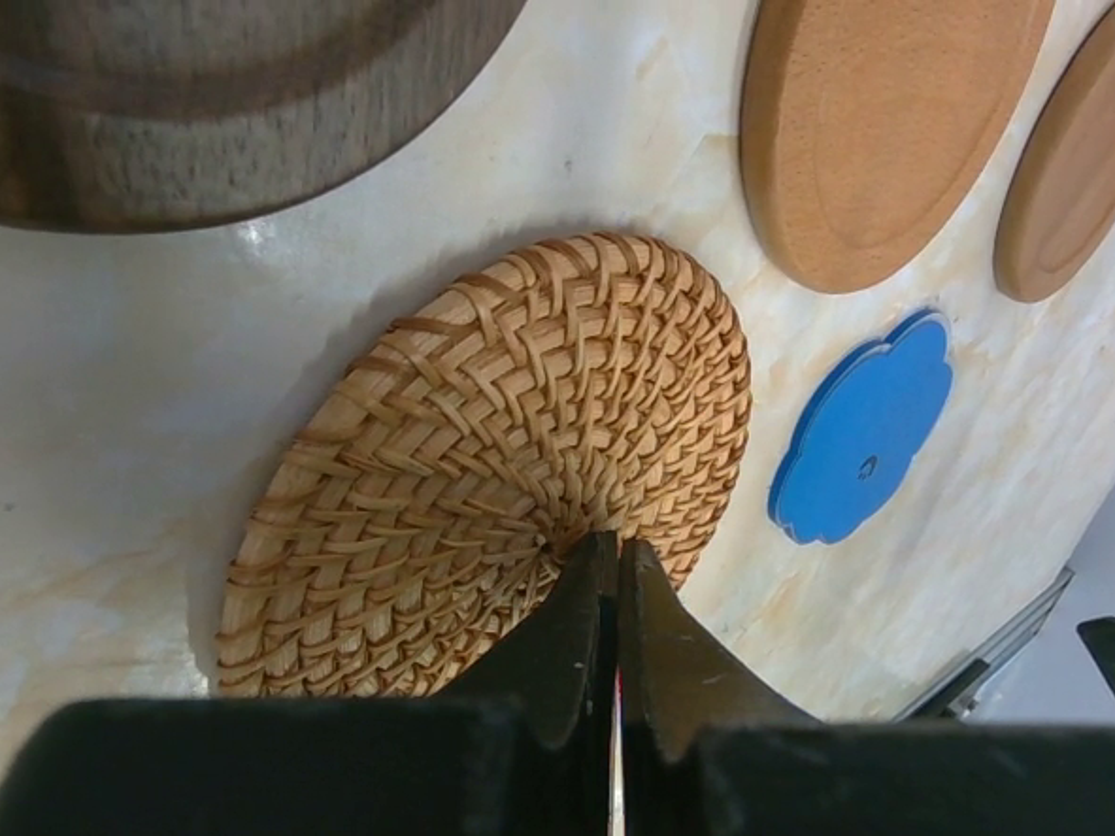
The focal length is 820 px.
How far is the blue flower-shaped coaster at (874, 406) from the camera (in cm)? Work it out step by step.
Actual span ~ 7.2 cm
Edge pixels: (795, 541), (932, 312)
Apparent span = sqrt((932 - 795)**2 + (541 - 312)**2) = 267 px
Depth = focal length * actual span / apparent span = 820 * 7.2 / 267 = 22.1 cm
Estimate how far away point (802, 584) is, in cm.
26.0
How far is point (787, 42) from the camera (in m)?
0.120
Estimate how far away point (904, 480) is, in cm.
28.0
